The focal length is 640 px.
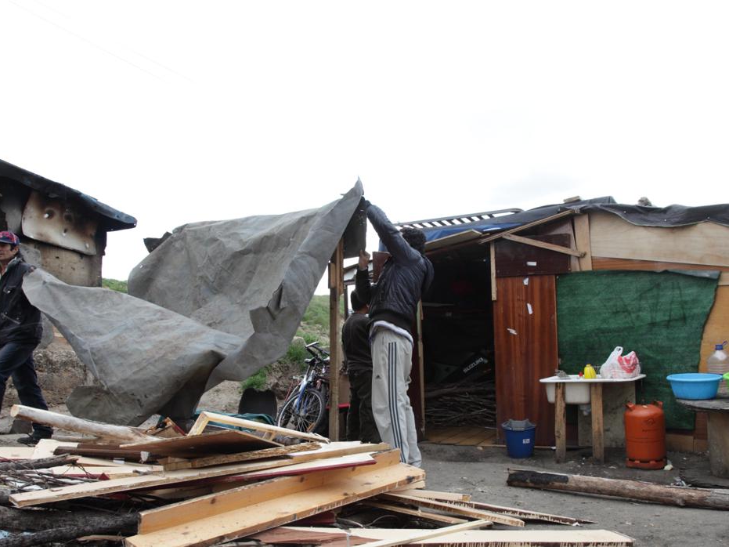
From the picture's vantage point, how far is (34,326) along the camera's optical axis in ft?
17.7

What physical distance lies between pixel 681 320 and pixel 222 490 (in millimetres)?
5437

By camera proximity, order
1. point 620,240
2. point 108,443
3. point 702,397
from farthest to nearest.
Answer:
point 620,240
point 702,397
point 108,443

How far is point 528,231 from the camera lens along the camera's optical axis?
758 centimetres

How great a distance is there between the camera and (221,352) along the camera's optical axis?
4.28 meters

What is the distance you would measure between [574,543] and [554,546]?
118mm

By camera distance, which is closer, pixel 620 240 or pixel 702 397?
pixel 702 397

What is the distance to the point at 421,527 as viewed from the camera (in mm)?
3645

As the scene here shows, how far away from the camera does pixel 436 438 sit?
8333 millimetres

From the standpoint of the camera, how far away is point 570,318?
24.1 ft

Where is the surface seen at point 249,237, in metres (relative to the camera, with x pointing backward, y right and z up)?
(-5.32, -0.95, 0.30)

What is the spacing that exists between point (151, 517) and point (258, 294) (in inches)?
88.8

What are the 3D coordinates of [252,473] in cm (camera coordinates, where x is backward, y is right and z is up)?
(-325, -57, -102)

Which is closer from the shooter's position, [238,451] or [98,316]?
[238,451]

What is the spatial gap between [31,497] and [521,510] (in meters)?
2.71

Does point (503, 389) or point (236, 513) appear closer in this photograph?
point (236, 513)

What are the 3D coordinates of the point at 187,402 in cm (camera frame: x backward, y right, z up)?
(-443, -122, -89)

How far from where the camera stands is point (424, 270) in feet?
18.6

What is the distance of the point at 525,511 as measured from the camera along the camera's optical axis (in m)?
3.96

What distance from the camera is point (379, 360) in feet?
17.2

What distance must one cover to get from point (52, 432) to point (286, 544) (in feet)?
10.8

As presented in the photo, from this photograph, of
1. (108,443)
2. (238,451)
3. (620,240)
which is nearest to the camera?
(238,451)

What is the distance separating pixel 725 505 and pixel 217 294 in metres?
4.03
